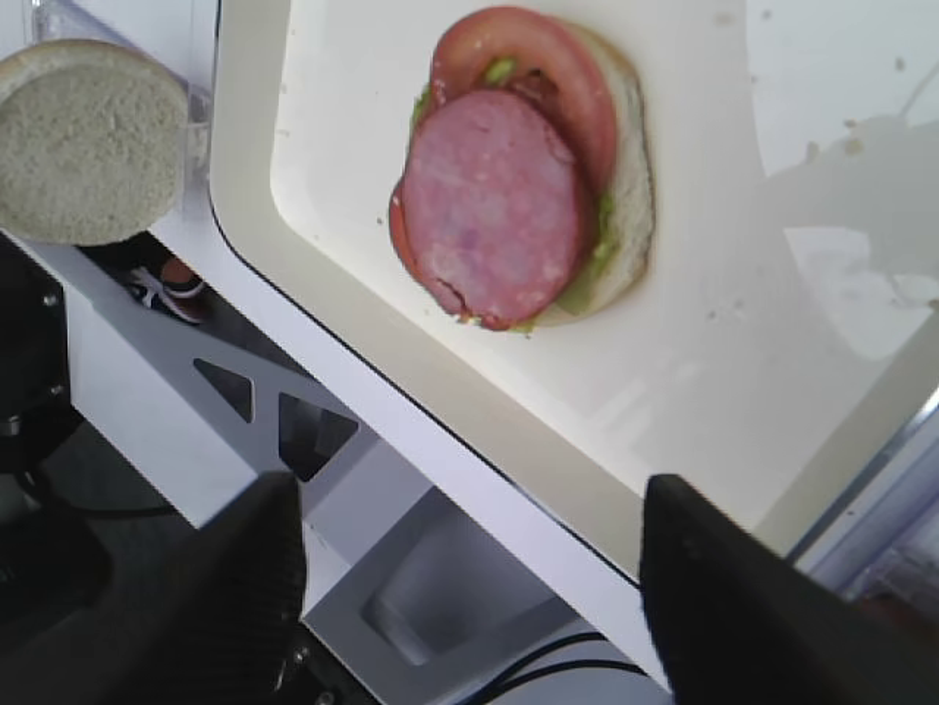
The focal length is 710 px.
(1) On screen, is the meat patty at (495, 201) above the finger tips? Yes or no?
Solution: Yes.
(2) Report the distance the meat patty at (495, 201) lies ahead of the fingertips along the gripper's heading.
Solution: Around 92 mm.
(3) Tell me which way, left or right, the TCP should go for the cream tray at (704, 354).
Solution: Right.
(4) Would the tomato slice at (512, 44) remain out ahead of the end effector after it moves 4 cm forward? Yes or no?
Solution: Yes.
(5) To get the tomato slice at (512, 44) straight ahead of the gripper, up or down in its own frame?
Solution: Up.
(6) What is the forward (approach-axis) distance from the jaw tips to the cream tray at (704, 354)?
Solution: Around 93 mm.
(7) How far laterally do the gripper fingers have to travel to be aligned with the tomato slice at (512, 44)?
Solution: 11 mm to the right.
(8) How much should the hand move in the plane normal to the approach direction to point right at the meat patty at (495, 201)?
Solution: 7 mm to the right, 36 mm up.
